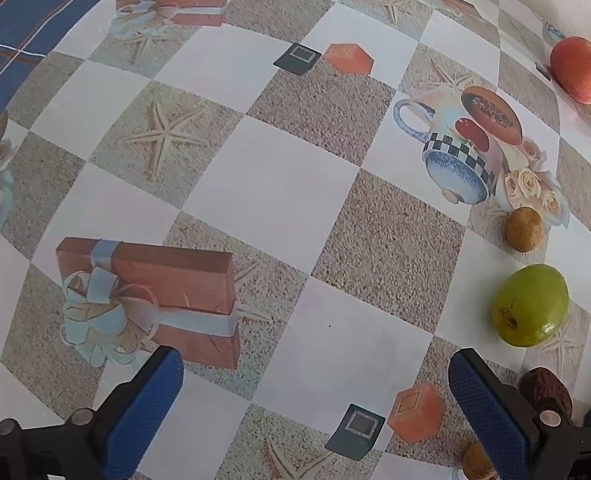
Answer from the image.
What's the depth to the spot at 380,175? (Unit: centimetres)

15.4cm

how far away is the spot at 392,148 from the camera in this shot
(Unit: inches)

6.2in

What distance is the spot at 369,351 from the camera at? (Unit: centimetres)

13.1cm

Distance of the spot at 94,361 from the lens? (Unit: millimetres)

117mm

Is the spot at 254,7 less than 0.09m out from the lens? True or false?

false

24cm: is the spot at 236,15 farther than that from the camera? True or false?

false

